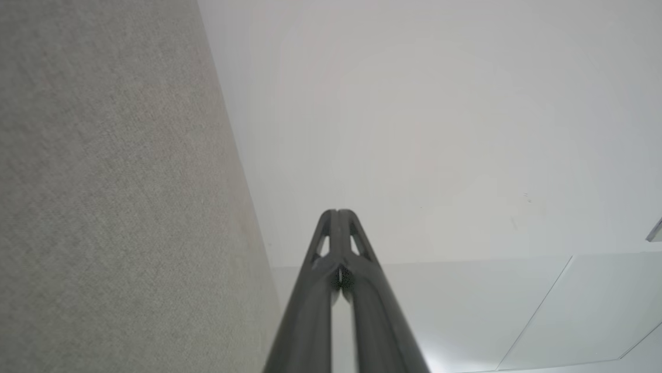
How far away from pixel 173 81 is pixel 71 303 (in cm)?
16.8

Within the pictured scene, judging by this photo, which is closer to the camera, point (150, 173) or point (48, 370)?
point (48, 370)

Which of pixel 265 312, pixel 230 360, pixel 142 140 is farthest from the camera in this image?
pixel 265 312

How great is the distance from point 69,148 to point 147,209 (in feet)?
0.212

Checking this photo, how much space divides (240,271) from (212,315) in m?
0.073

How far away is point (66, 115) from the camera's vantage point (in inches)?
5.55

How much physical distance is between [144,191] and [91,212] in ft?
0.132

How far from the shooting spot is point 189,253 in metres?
0.242

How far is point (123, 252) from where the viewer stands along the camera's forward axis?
17.6 centimetres

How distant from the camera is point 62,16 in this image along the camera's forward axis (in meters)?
0.137

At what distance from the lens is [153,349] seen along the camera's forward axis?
0.201 metres

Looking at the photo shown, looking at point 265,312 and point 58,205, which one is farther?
point 265,312

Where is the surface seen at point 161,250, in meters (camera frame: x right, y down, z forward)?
(-0.123, 0.046, 0.209)

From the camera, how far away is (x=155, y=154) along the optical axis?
0.205 m

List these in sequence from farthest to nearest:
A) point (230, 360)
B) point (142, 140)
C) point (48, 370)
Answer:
point (230, 360) → point (142, 140) → point (48, 370)

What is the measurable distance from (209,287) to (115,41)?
21.1 centimetres

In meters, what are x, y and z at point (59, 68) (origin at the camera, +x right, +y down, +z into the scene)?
(-0.137, -0.059, 0.137)

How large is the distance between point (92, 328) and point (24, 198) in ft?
0.261

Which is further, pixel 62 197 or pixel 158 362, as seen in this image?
pixel 158 362

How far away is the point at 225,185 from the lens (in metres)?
0.313

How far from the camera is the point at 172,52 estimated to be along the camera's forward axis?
229 millimetres

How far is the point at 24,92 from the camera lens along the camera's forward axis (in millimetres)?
121

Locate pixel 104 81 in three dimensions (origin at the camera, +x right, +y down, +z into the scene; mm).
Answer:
(-134, -62, 164)
